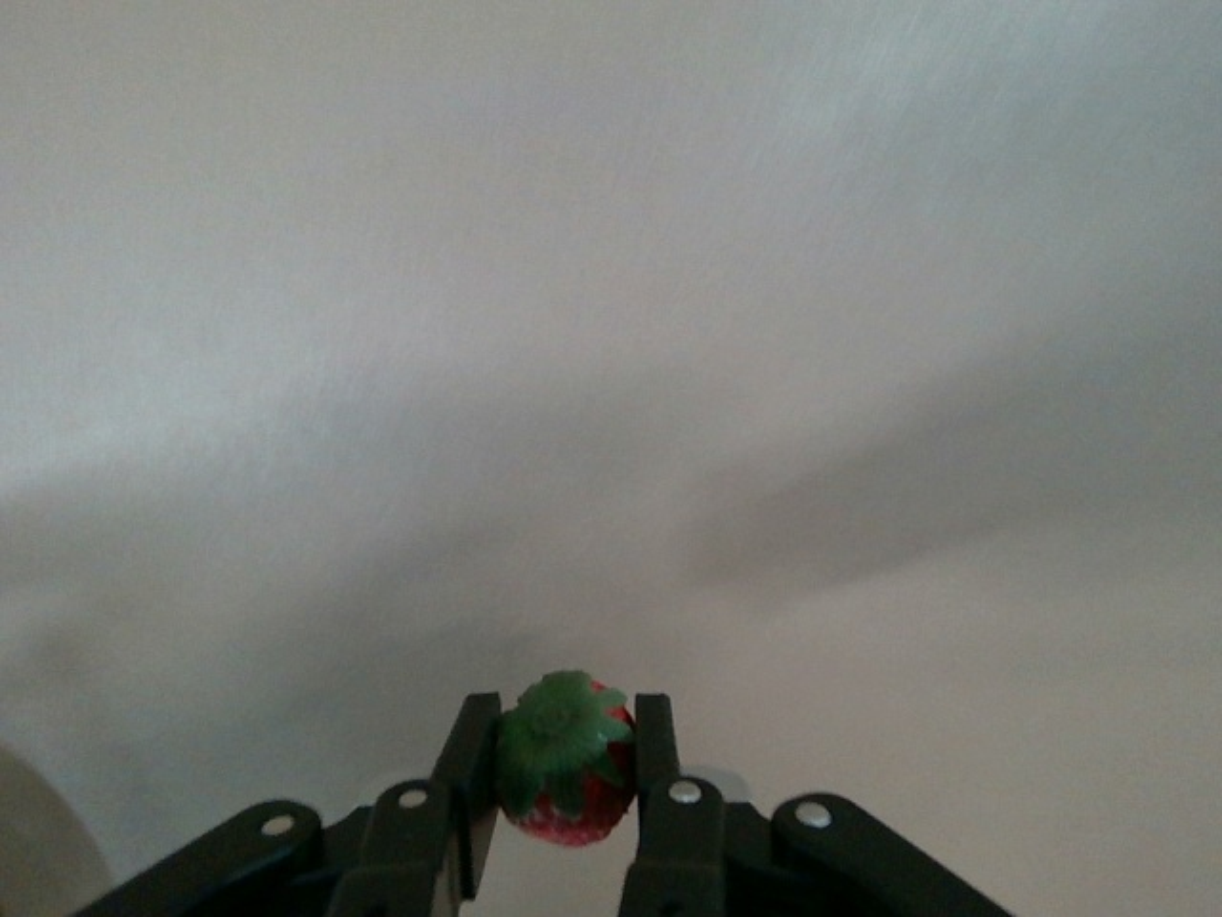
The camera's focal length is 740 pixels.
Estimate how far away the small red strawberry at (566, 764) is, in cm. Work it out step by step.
Physical size ≈ 3.3 cm
Opposite edges: (566, 671), (566, 845)
Apparent size = 845 − 671 = 174 px
Distance from the camera = focal length × physical size ÷ apparent size = 740 × 3.3 ÷ 174 = 14.0 cm
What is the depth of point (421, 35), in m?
0.203
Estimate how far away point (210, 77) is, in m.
0.212
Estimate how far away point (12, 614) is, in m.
0.272
